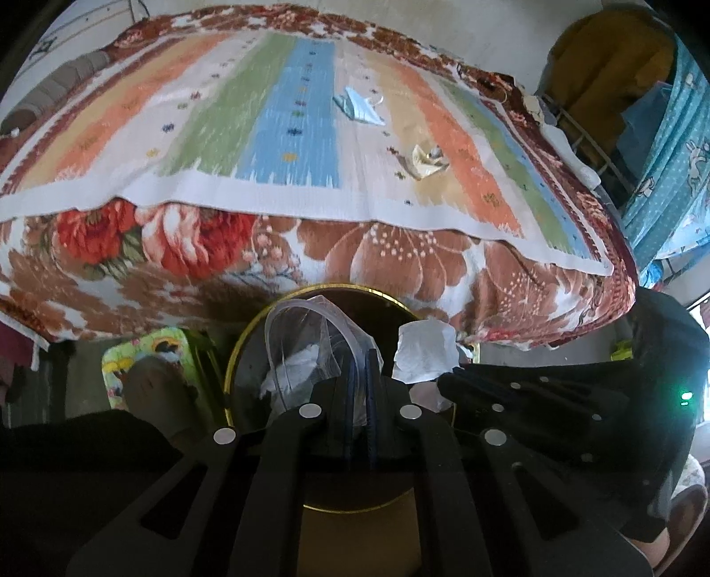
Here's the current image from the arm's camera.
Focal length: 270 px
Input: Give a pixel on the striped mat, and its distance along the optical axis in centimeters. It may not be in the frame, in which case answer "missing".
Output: [289, 132], 31 cm
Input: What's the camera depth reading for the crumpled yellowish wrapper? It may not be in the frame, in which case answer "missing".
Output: about 34 cm
